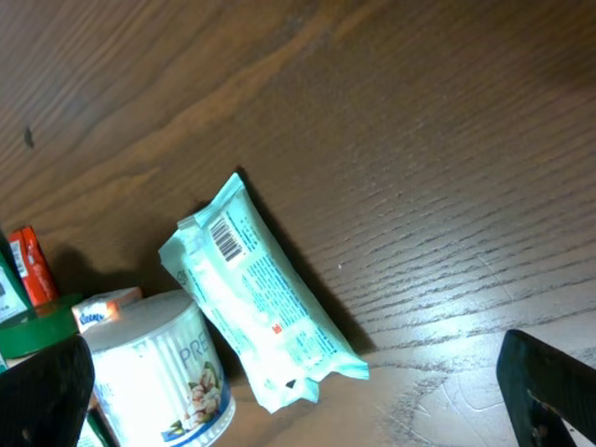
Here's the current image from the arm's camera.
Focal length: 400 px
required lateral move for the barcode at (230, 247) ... Left.
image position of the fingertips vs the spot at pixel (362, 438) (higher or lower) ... Higher.
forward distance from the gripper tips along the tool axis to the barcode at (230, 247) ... 0.132 meters.
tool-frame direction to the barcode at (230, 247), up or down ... Down.
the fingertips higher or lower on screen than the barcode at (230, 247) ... Lower.
